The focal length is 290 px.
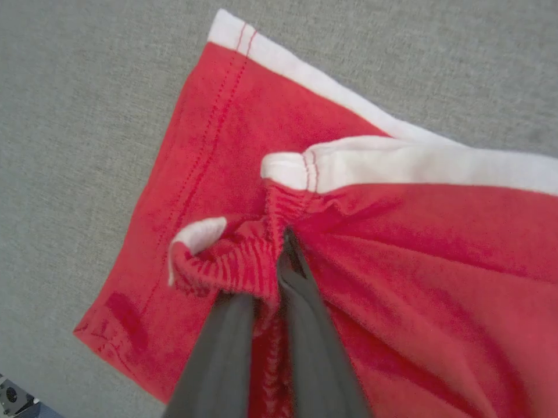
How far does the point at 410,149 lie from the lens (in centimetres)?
11.2

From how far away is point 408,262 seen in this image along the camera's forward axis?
0.371 feet

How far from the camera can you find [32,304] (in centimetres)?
15.7

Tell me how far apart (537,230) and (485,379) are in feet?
0.190

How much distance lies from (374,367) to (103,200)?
0.147 metres

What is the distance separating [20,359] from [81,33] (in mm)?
199

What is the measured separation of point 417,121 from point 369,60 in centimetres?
3.3

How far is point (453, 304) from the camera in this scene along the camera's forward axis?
0.361ft

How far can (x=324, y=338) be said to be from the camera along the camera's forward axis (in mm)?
62

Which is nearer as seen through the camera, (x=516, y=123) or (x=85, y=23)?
(x=516, y=123)

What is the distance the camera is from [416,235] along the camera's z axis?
0.113m

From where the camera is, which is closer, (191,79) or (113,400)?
(191,79)

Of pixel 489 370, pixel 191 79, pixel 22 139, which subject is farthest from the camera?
pixel 22 139

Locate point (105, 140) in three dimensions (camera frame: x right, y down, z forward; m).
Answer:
(-0.090, -0.036, 0.142)

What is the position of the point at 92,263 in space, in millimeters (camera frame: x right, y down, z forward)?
(-99, 29, 146)

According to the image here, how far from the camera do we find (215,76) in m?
0.125

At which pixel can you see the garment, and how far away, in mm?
(409, 290), 113 mm

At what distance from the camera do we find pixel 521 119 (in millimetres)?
114
